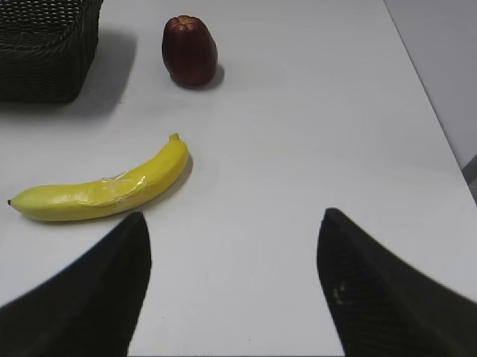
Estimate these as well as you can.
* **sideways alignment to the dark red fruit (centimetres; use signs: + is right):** -5.0
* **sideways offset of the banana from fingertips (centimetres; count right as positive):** -12.5
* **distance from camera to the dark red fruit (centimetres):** 45.7
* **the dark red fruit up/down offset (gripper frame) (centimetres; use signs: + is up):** 1.4
